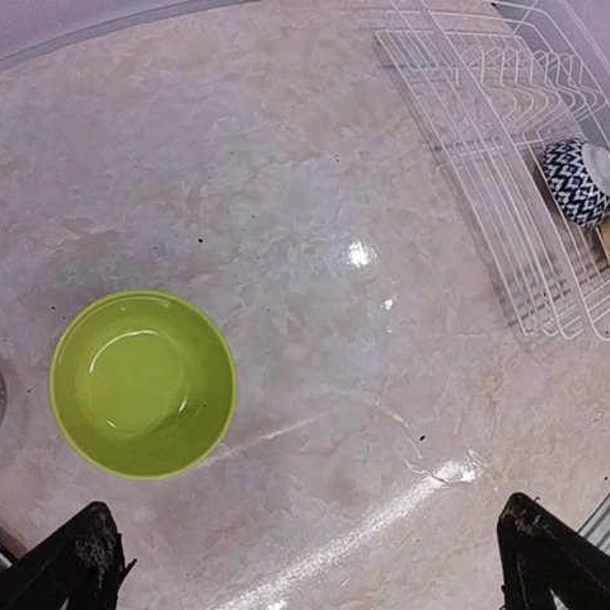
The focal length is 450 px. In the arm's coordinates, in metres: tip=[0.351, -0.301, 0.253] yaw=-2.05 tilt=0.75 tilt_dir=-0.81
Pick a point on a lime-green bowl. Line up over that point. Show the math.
Lime-green bowl: at (142, 386)
Spot straight below the gripper: (213, 451)
Error right in the picture ≈ -0.050 m
Error up in the picture ≈ 0.045 m
Picture right, in the arm's axes = (cos(yaw), sin(yaw)) = (cos(-2.05), sin(-2.05)) = (-0.461, -0.887)
Picture up, in the arm's axes = (-sin(yaw), cos(yaw)) = (0.887, -0.461)
Move = error right * picture right + error up * picture up = -0.050 * (-0.461, -0.887) + 0.045 * (0.887, -0.461) = (0.063, 0.024) m
Target = tip + move = (0.351, -0.301) + (0.063, 0.024) = (0.414, -0.277) m
Distance to move = sqrt(0.063^2 + 0.024^2) = 0.067 m
Lined up already (within 0.02 m)? 0.067 >= 0.02, so no
